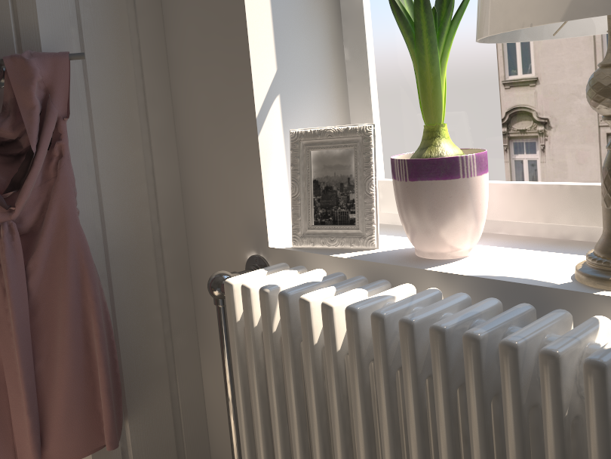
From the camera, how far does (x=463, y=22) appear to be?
119 cm

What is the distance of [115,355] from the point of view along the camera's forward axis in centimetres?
138

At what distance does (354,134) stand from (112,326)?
632mm

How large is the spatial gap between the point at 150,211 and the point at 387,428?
0.75 m

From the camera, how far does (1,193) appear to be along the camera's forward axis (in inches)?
49.9

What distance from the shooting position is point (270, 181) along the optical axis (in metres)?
1.30

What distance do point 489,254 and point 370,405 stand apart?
0.32m

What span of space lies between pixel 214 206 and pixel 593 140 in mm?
745

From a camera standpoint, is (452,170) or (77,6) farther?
(77,6)

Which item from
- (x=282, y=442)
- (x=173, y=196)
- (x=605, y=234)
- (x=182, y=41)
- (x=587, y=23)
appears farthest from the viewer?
(x=173, y=196)

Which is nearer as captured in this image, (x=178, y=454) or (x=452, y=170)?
(x=452, y=170)

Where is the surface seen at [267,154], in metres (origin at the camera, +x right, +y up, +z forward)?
(-0.07, 0.15, 1.29)

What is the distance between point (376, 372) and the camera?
3.05 feet

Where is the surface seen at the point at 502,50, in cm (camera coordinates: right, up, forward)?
(34, 31, 114)

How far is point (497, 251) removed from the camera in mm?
1109

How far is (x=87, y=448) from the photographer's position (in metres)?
1.38

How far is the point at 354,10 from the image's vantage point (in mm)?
1347

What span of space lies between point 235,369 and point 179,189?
1.60 ft

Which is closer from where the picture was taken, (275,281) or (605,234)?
(605,234)

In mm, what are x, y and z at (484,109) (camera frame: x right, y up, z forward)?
(321, 215, 1193)

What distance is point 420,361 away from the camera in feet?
2.90

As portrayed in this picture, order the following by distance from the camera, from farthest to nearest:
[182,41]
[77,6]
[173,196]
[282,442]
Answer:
[173,196] > [182,41] > [77,6] > [282,442]

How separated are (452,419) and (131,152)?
87cm
